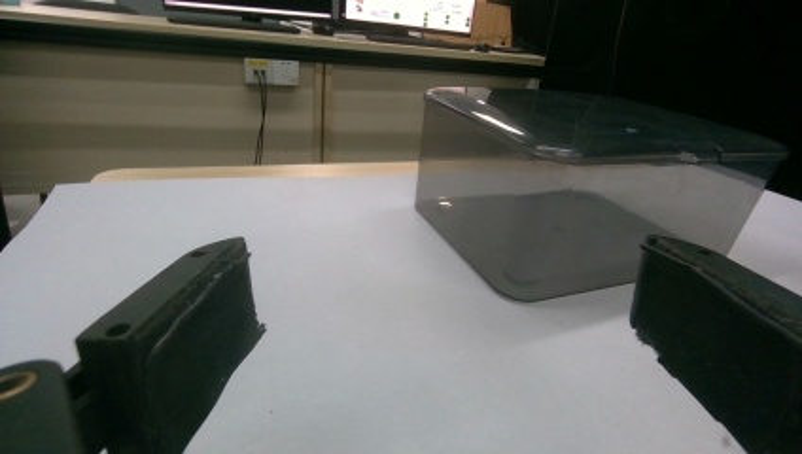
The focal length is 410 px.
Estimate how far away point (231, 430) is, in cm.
16.1
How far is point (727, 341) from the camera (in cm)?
7.1
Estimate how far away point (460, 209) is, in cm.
29.6
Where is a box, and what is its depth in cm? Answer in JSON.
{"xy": [587, 193], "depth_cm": 22.9}
